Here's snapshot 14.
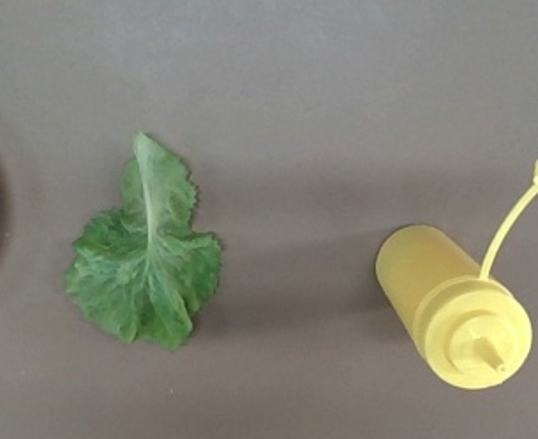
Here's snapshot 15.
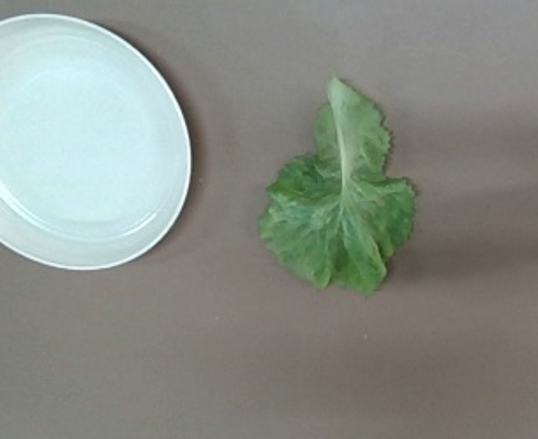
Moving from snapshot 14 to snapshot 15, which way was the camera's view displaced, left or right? Left.
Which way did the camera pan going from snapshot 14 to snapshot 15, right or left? Left.
